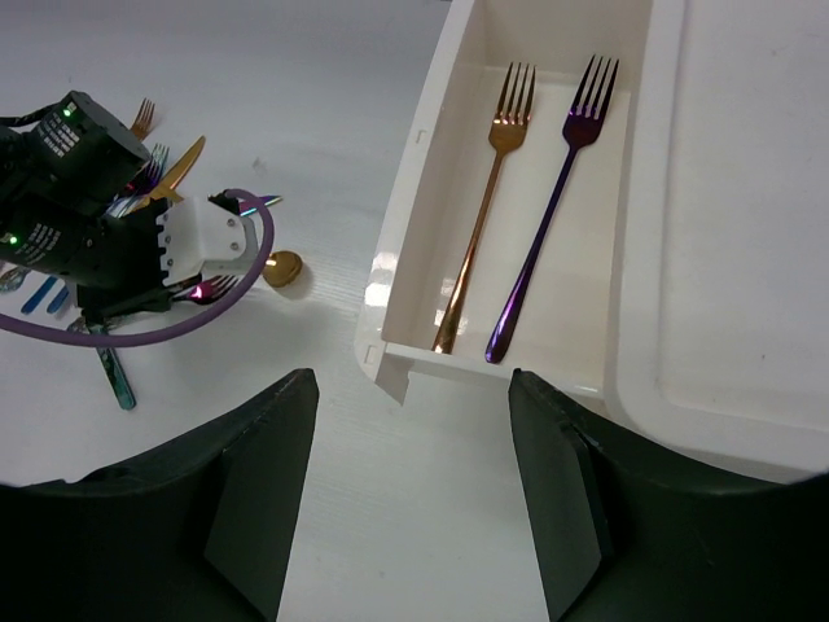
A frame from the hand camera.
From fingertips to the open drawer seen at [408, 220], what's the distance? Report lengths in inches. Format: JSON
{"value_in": 5.2}
